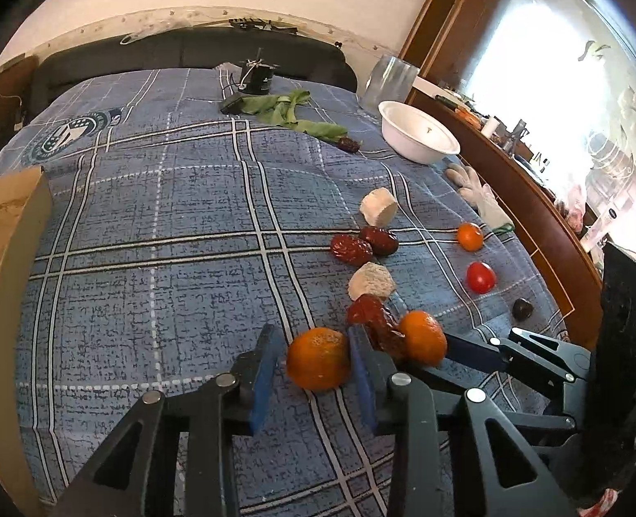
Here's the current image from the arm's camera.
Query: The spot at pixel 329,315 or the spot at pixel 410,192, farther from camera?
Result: The spot at pixel 410,192.
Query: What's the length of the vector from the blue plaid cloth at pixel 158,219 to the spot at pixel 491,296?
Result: 12in.
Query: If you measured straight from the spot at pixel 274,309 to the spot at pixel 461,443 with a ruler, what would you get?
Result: 4in.
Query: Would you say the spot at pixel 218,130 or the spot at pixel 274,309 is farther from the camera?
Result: The spot at pixel 218,130.
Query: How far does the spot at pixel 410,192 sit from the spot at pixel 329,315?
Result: 7in.
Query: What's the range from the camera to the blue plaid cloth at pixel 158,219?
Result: 6in.
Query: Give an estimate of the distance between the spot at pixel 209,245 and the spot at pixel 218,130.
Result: 6in.
